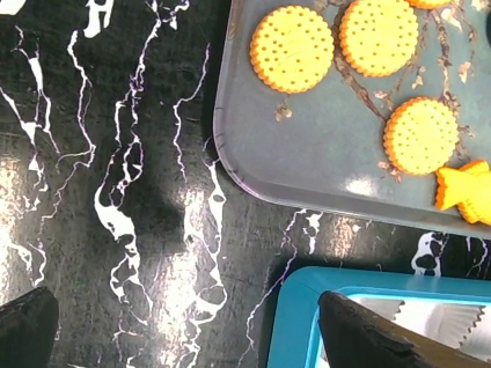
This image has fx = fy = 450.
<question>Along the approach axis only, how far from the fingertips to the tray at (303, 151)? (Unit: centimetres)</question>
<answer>Approximately 14.1 centimetres.</answer>
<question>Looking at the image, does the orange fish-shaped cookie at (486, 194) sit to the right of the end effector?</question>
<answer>yes</answer>
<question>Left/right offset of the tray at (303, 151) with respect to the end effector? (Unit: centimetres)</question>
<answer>Roughly 6.8 centimetres to the right for the tray at (303, 151).</answer>
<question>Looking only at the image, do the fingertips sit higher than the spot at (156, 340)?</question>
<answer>Yes.</answer>
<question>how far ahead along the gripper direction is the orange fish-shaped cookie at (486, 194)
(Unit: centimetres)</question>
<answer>13.0 centimetres ahead.</answer>
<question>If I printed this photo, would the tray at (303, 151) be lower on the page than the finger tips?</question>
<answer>No.</answer>
